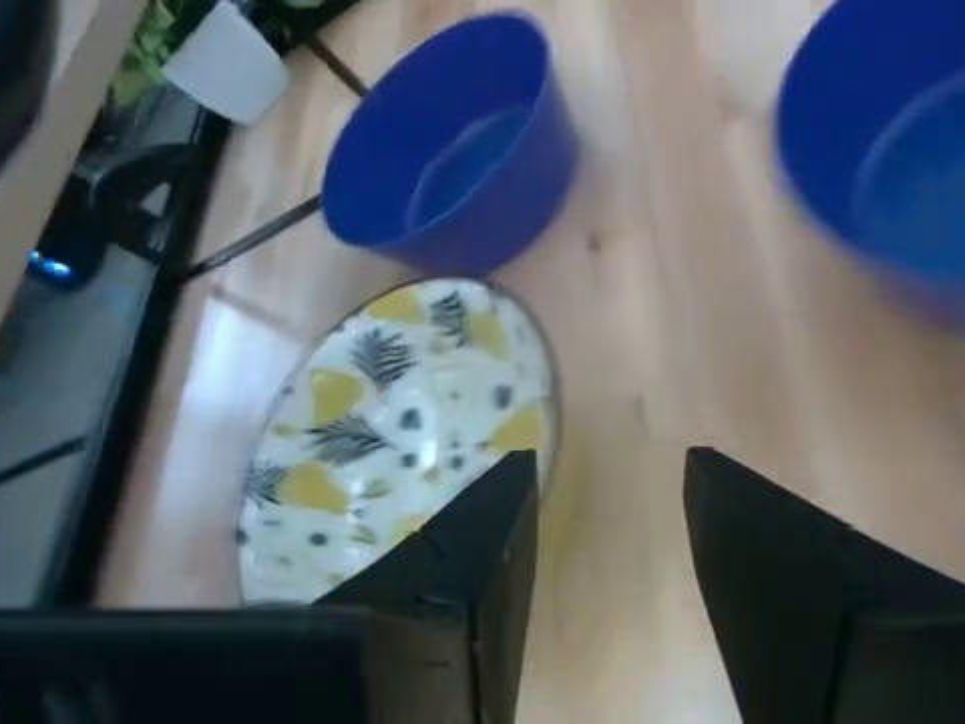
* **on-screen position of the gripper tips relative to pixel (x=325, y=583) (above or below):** above
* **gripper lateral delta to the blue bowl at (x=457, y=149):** 61 mm left
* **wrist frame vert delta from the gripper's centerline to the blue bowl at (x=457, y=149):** 47 mm up
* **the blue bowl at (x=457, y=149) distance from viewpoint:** 322 mm
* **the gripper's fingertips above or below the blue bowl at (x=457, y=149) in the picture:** below
